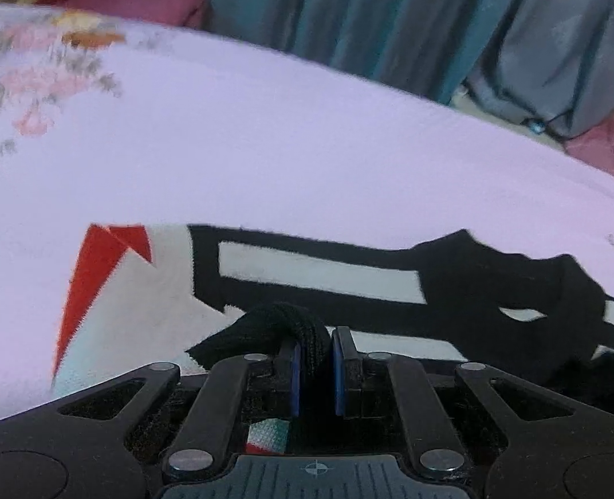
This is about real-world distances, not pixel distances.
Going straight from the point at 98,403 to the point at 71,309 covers 8 centimeters.
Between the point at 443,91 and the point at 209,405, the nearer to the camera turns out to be the point at 209,405.
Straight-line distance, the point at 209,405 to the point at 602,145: 157 centimeters.
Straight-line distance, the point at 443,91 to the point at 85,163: 132 centimeters.
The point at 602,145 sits 120 centimeters from the camera.
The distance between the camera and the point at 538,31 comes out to 107 centimeters.
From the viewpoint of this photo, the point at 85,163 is 23 centimeters away.
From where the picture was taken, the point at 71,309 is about 14 centimeters away.
